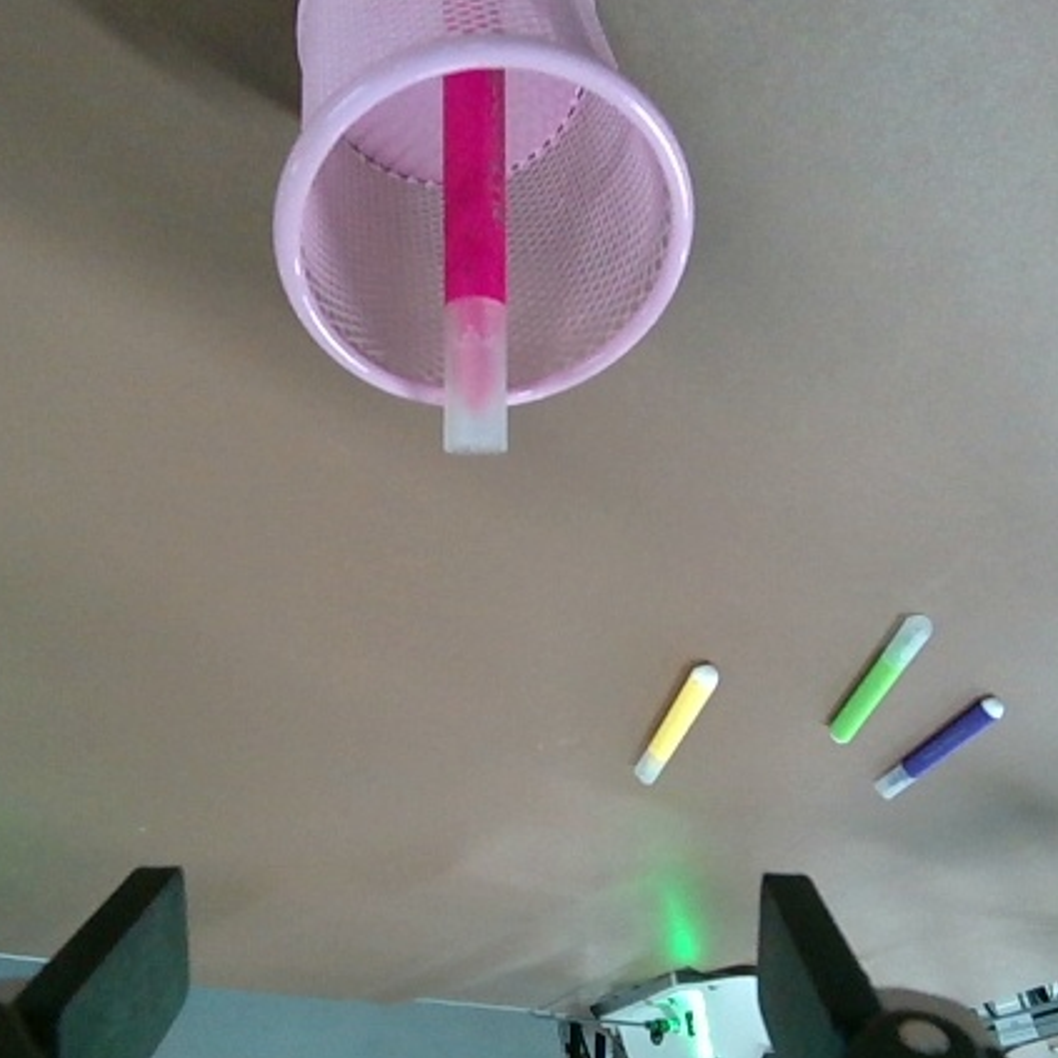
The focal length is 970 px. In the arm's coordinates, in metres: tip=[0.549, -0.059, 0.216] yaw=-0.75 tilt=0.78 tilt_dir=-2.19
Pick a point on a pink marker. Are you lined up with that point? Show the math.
Pink marker: at (473, 93)
Spot straight below the gripper: (401, 233)
Error right in the image ≈ 0.021 m
Error up in the image ≈ 0.066 m
Image right, in the arm's axes = (cos(yaw), sin(yaw)) = (cos(-0.75), sin(-0.75)) = (0.732, -0.682)
Image up, in the arm's axes = (-sin(yaw), cos(yaw)) = (0.682, 0.732)
Move = error right × image right + error up × image up = 0.021 × (0.732, -0.682) + 0.066 × (0.682, 0.732) = (0.060, 0.034) m
Target = tip + move = (0.549, -0.059) + (0.060, 0.034) = (0.609, -0.025) m
Length of the move = √(0.060² + 0.034²) = 0.069 m
Lined up (within 0.02 m)? 0.069 ≥ 0.02, so no
